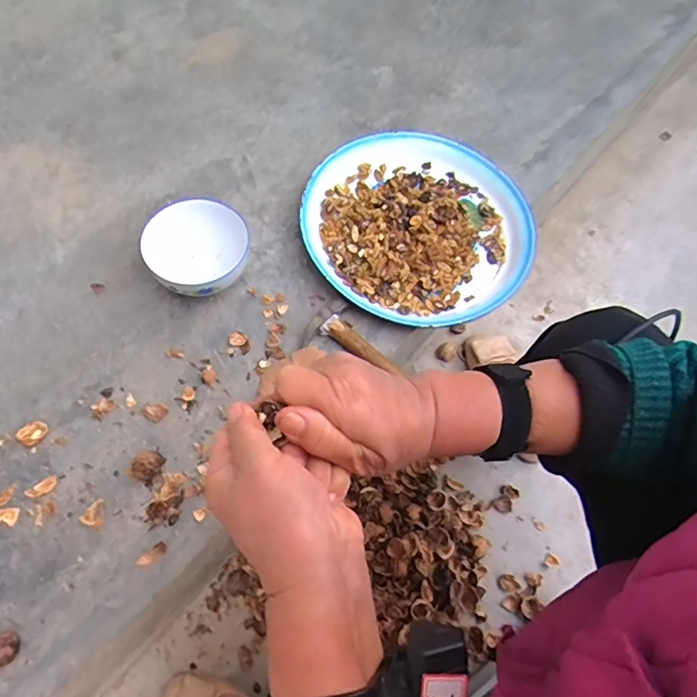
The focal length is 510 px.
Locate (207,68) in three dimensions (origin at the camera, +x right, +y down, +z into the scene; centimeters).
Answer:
(-26.0, -51.7, 94.0)

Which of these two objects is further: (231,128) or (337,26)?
(337,26)

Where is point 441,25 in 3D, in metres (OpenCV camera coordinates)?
(0.186, -0.651, 1.026)

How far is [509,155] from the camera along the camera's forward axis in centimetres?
92.0

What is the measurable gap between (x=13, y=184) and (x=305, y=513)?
79.8cm

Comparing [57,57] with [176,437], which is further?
[57,57]

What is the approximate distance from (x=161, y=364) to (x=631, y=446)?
1.801 ft

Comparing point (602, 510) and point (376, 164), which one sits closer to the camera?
point (602, 510)

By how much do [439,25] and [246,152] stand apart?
20.09 inches

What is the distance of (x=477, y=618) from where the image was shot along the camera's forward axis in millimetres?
752

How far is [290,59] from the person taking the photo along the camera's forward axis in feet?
3.14

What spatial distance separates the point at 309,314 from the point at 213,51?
601mm

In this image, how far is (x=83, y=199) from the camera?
0.79m

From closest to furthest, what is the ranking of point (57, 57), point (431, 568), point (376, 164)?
1. point (431, 568)
2. point (376, 164)
3. point (57, 57)

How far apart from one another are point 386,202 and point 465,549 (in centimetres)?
54.8

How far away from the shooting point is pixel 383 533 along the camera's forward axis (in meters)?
0.76

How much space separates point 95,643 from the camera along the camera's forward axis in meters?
0.54

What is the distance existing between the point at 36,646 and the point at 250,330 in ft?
1.39

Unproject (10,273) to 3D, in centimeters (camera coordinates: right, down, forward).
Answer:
(-47.8, -10.6, 72.0)

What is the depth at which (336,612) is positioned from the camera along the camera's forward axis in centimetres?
25.4

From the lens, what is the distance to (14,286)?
712 millimetres

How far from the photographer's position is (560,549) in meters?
0.82

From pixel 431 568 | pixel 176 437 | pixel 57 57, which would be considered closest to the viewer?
pixel 176 437
